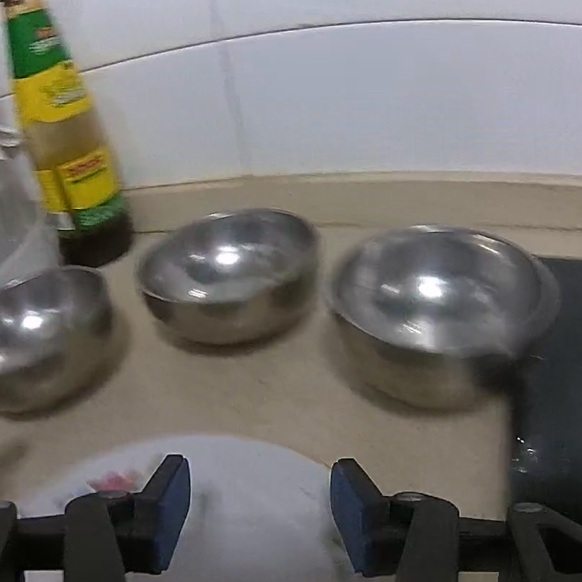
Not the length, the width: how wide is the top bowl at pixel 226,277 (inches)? 4.0 inches.
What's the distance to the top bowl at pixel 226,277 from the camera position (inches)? 13.2 inches.
